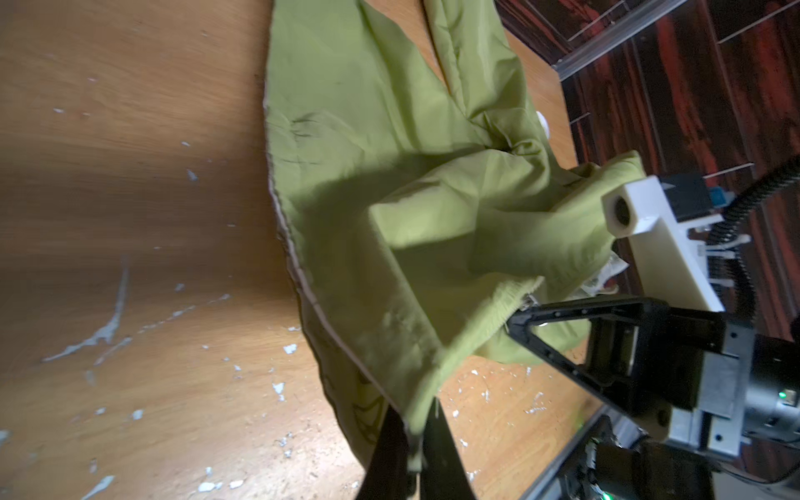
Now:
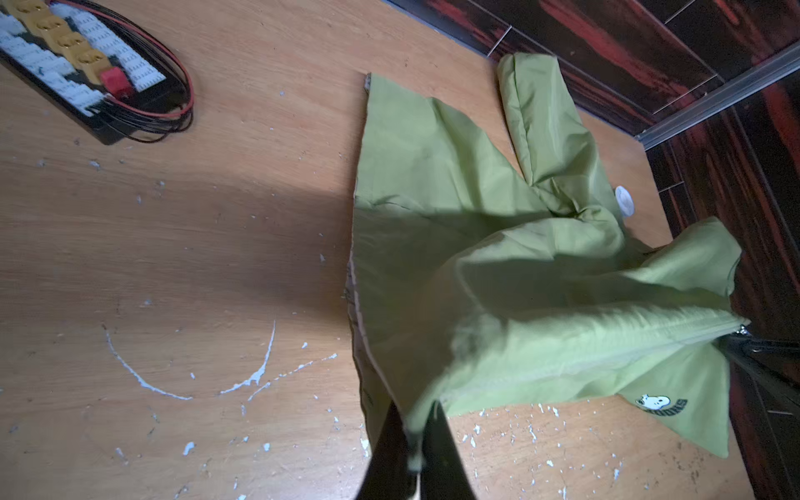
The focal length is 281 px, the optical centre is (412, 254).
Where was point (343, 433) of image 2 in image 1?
[248, 381]
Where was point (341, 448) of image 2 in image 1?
[247, 398]
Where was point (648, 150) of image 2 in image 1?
[562, 81]
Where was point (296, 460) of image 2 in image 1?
[185, 421]
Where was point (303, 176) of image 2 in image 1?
[146, 58]
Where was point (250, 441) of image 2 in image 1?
[109, 413]
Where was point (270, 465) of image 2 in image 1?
[146, 433]
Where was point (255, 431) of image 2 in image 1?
[115, 399]
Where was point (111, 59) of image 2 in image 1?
out of view
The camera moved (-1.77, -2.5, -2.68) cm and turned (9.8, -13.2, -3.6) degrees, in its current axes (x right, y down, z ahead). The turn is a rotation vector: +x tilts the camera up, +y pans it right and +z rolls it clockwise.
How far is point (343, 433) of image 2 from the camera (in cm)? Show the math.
Same point in image 1: (248, 381)
Lens distortion: small, but non-square pixels can throw off triangulation
Depth by eye ≈ 22.4 cm
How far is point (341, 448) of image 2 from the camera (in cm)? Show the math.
Same point in image 1: (247, 398)
Lens distortion: small, but non-square pixels can throw off triangulation
Depth by eye ≈ 22.0 cm
